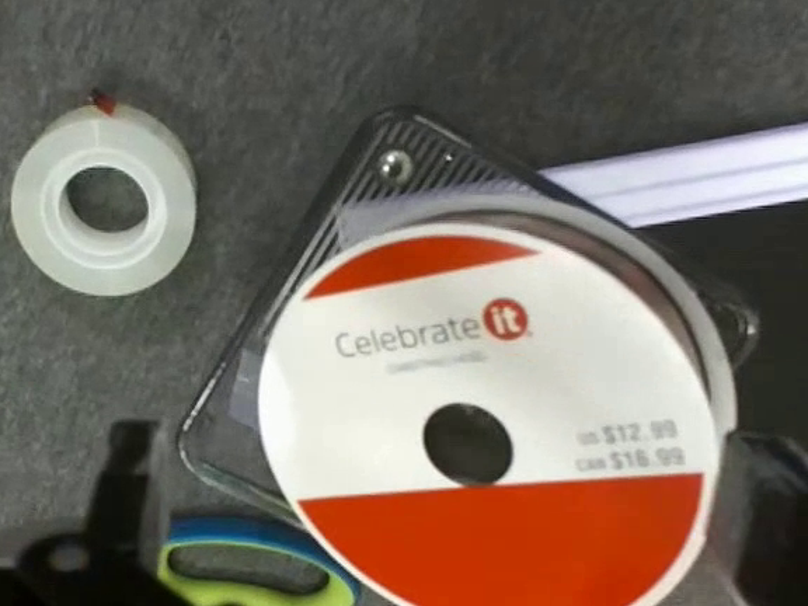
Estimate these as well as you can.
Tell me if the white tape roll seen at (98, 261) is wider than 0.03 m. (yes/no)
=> Yes.
